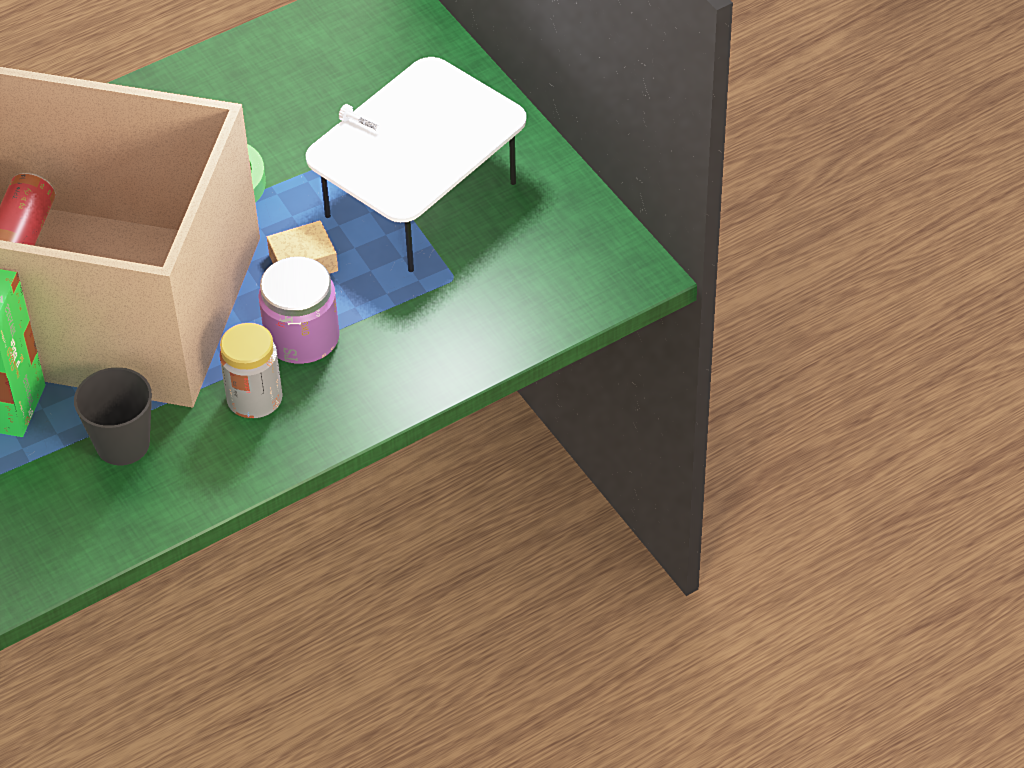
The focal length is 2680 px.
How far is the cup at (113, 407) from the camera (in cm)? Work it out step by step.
Physical size ≈ 10.5 cm
Opposite edges: (113, 368), (113, 464)
Size in the image = 464 − 368 = 96 px
Depth = focal length × physical size ÷ size in the image = 2680 × 10.5 ÷ 96 = 293.1 cm
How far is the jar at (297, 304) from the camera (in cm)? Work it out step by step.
Physical size ≈ 11.9 cm
Opposite edges: (292, 257), (305, 362)
Size in the image = √((305 − 292)² + (362 − 257)²) = 106 px
Depth = focal length × physical size ÷ size in the image = 2680 × 11.9 ÷ 106 = 300.9 cm
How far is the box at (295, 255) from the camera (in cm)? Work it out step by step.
Physical size ≈ 6.9 cm
Opposite edges: (273, 262), (331, 245)
Size in the image = √((331 − 273)² + (262 − 245)²) = 60 px
Depth = focal length × physical size ÷ size in the image = 2680 × 6.9 ÷ 60 = 308.2 cm
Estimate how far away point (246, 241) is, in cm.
308.1
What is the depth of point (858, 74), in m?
4.165
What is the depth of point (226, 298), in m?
3.039
